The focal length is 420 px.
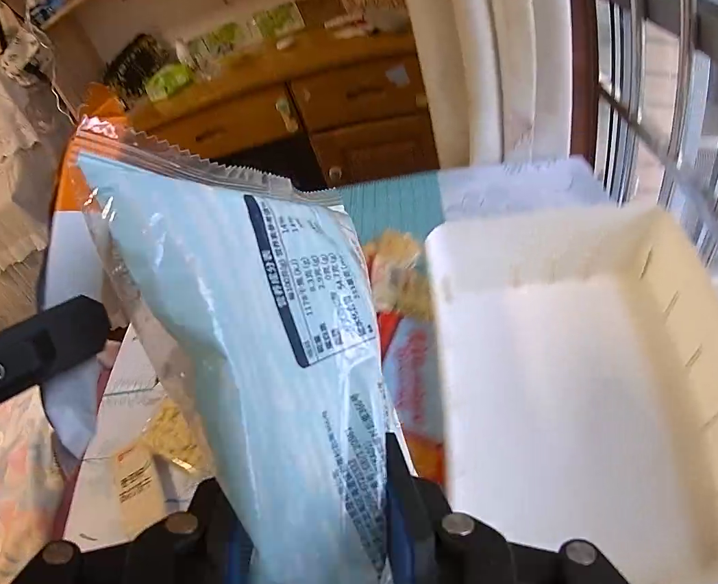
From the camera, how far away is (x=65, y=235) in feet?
0.35

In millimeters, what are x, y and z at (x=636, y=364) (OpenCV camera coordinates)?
(252, 57, 314)

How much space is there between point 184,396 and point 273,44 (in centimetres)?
134.3

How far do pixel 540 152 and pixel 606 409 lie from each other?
370 mm

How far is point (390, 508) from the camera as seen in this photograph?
87 millimetres

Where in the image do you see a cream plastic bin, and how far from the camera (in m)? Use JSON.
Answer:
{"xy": [592, 382], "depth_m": 0.317}

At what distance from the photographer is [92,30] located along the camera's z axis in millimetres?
1150

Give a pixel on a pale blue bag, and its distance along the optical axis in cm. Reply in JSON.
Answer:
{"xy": [260, 342], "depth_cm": 8.1}

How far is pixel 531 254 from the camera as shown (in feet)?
1.22

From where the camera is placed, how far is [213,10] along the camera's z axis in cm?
117.2

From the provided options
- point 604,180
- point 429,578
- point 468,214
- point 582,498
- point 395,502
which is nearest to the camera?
point 429,578

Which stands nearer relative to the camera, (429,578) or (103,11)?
(429,578)

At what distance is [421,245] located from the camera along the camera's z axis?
17.34 inches

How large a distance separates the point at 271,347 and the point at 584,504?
0.29 meters

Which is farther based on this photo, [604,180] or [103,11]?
[103,11]

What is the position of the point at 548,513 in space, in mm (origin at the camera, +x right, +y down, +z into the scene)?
(147, 160, 258)

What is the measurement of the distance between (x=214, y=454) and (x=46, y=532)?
72.6 centimetres

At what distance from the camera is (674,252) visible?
0.30 m

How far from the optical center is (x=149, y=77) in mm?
1226
